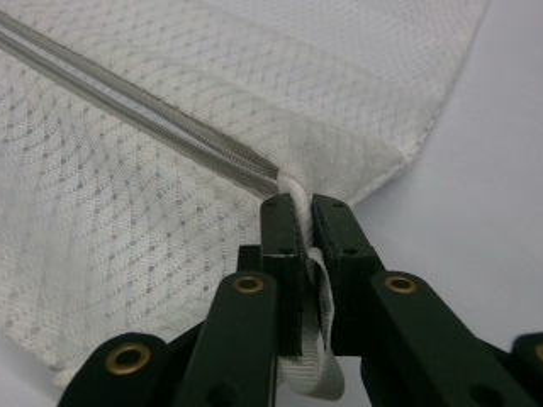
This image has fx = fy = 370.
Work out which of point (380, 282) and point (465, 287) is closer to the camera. Point (380, 282)
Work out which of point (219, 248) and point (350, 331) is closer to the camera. Point (350, 331)
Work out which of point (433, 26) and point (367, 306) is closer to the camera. Point (367, 306)
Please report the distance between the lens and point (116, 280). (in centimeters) Approx. 11.3 centimetres
